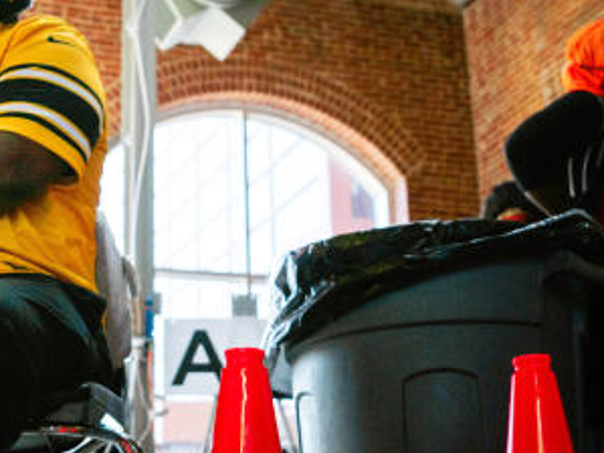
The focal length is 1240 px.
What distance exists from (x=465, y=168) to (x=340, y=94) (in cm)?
120

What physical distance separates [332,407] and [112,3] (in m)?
7.72

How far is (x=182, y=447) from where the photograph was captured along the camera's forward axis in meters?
9.57

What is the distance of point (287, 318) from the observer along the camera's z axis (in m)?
2.13

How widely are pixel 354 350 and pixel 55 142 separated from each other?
633 mm

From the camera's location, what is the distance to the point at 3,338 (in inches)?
57.8

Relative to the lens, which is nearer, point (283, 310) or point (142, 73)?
point (283, 310)

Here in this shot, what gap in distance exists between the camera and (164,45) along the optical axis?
8.26 m

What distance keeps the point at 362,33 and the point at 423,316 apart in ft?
27.2

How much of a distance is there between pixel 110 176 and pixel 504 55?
353cm

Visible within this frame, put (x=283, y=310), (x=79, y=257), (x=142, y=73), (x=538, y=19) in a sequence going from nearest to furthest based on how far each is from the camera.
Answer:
1. (x=79, y=257)
2. (x=283, y=310)
3. (x=142, y=73)
4. (x=538, y=19)

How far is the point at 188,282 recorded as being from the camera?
32.4ft

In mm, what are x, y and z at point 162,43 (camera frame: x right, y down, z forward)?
(-982, -1283, 8644)

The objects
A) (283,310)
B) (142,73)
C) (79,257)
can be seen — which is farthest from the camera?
(142,73)

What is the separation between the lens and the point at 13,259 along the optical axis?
1653 millimetres

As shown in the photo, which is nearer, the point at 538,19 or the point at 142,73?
the point at 142,73

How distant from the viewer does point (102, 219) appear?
1991mm

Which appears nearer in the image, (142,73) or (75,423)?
(75,423)

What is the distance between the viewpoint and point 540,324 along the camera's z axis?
2.00 m

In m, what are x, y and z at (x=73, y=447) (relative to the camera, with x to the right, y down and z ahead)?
(-0.38, 0.36, 2.03)

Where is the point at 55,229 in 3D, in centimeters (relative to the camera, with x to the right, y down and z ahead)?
(-35, 0, 172)

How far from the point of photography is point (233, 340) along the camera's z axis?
22.4 feet

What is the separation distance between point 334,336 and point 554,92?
24.4ft
